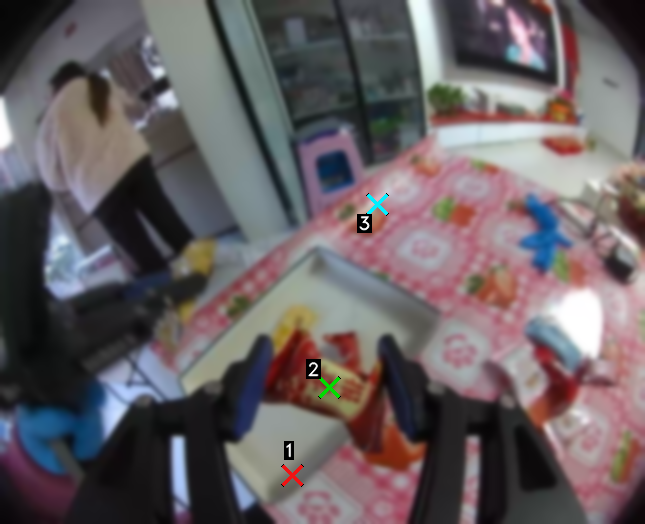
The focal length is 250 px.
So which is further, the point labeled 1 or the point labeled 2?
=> point labeled 1
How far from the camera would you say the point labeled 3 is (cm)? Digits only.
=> 44.6
